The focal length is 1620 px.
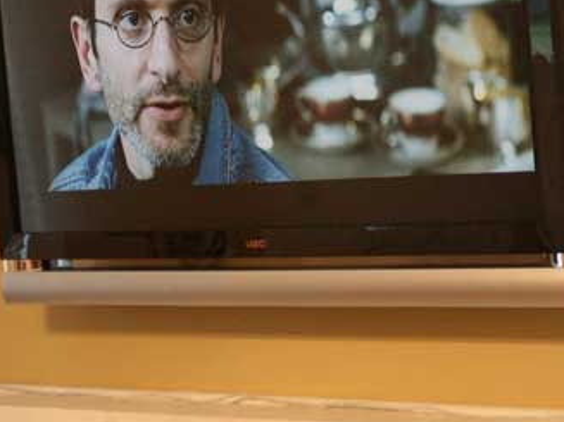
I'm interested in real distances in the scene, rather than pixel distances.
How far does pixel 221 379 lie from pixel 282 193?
0.46m

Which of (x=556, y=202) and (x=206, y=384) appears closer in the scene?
(x=556, y=202)

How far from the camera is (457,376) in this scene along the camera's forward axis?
9.95 ft

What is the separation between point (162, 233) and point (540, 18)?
92 cm

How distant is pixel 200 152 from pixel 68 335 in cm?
62

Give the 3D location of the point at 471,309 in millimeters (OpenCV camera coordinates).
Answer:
(352, 182, 3006)

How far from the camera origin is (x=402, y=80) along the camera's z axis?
292 centimetres

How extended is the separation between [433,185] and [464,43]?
10.3 inches

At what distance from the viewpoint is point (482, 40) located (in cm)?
283

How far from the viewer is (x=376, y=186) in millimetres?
2972

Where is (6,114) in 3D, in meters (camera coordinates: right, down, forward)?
(-0.59, -0.21, 3.46)

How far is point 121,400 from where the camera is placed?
3.38 metres

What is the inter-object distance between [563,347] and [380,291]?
35cm

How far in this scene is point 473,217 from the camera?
9.41 ft

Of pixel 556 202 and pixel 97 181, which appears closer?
pixel 556 202

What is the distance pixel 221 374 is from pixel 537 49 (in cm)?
101

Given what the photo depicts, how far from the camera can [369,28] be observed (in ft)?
9.68

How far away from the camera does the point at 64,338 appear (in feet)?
11.7

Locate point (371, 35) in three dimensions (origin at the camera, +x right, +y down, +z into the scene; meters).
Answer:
(0.16, -0.32, 2.95)

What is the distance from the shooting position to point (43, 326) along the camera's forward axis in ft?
11.8
